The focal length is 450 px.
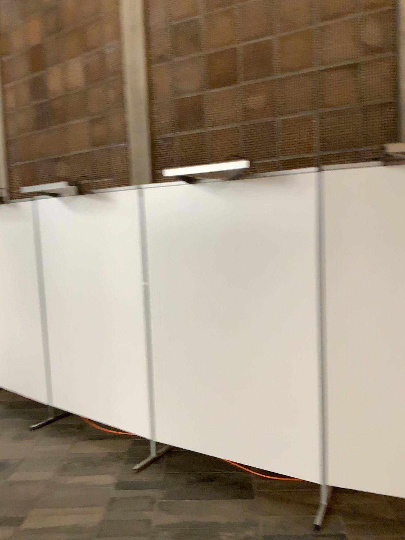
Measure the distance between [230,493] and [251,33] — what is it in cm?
291

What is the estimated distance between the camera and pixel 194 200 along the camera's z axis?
2879 mm

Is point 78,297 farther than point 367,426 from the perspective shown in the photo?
Yes

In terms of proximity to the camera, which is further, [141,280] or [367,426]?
[141,280]

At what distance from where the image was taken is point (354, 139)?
2654mm

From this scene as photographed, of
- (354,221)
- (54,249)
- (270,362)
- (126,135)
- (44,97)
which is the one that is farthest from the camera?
(44,97)

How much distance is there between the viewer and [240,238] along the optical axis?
272 centimetres

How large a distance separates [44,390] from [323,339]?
2.70 m

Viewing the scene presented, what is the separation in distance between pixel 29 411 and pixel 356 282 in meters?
3.24

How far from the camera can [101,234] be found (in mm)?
3350

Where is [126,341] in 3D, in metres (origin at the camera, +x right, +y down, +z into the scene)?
(-0.55, 0.57, 3.30)

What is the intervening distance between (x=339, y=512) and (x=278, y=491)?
0.38m

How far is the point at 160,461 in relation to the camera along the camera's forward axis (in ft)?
10.4

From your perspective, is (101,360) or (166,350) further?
(101,360)

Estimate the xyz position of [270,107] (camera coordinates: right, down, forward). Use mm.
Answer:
(440, -1006, 2881)

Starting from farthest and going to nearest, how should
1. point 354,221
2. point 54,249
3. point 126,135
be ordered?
1. point 54,249
2. point 126,135
3. point 354,221

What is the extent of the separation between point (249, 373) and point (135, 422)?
3.54ft

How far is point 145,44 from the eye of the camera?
3.30 metres

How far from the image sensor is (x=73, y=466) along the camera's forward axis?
316 cm

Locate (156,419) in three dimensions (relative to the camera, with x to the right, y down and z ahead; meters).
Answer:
(-0.33, 1.12, 3.22)

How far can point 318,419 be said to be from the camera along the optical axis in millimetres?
2582

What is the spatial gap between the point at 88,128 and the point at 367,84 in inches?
87.4

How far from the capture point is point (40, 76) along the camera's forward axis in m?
4.04
